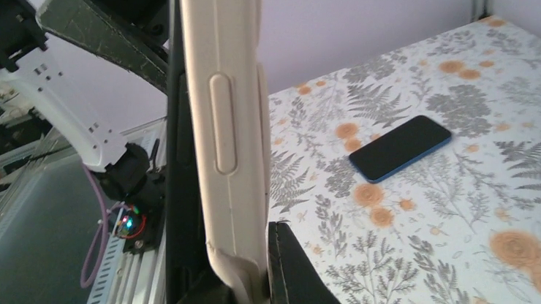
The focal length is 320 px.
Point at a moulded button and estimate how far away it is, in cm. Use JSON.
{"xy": [218, 81], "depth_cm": 5.1}
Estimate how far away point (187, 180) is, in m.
0.07
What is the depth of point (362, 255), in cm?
39.7
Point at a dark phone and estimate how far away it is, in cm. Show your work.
Pixel: (384, 157)
Endpoints: (360, 170), (439, 125)
Apparent size = √((439 − 360)² + (170 − 125)²) = 91 px
Physical size ≈ 14.5 cm
Depth = focal length × physical size ÷ apparent size = 320 × 14.5 ÷ 91 = 51.0 cm
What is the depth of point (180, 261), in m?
0.07
